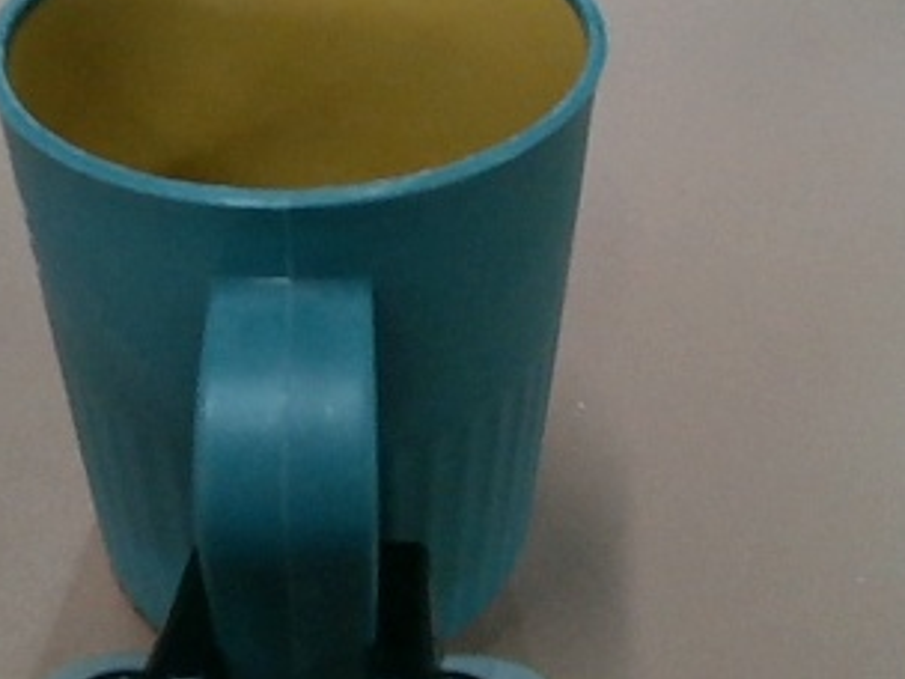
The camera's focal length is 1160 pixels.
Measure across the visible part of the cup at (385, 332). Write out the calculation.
True size ≈ 6.9 cm
Endpoints: (74, 411), (564, 287)
Apparent size = √((564 - 74)² + (411 - 287)²) = 505 px
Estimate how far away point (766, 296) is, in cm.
30.6
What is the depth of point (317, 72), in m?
0.193
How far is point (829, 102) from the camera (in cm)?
44.0
